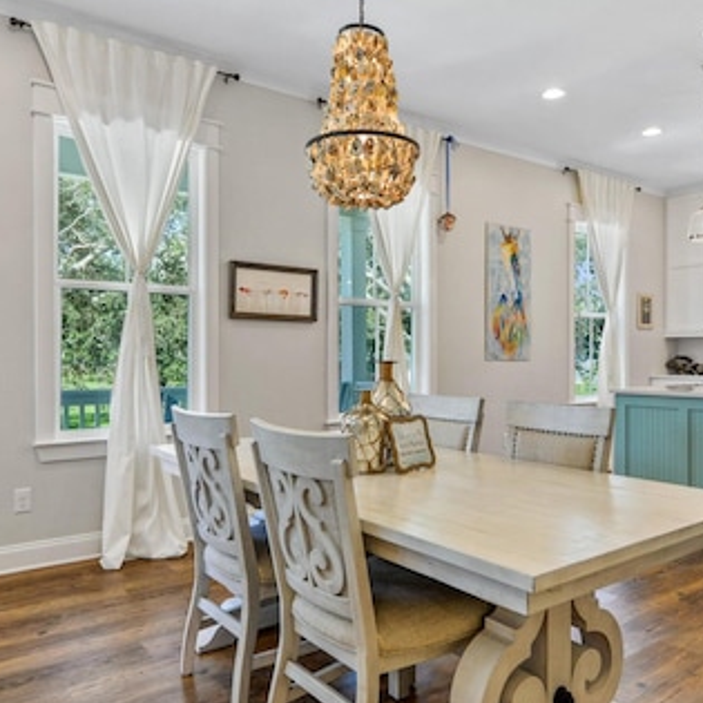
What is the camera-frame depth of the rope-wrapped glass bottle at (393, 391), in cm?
238.3
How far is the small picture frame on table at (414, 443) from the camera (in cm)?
232.2
